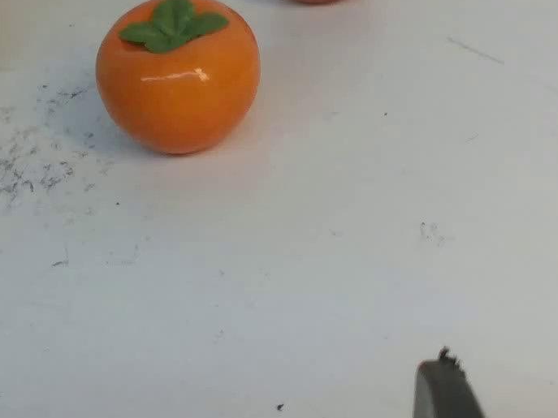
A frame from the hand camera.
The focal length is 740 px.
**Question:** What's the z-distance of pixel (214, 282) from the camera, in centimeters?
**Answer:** 30.8 cm

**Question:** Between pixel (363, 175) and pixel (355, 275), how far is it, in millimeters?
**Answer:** 65 mm

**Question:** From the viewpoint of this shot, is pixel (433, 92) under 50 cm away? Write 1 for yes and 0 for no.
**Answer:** 1

